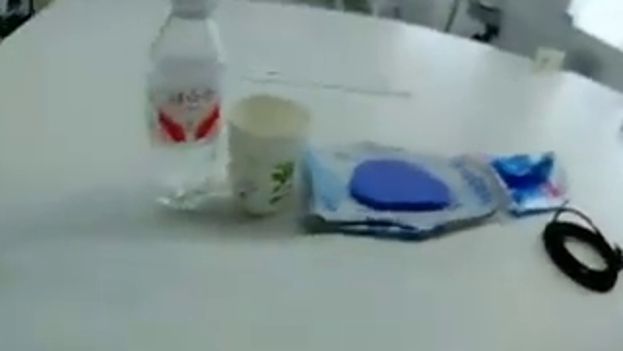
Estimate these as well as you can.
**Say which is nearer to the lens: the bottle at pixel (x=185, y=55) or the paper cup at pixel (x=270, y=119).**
The bottle

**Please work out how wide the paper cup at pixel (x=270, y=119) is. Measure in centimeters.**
Around 5.4 centimetres

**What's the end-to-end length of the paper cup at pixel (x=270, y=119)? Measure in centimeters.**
Around 9.6 centimetres

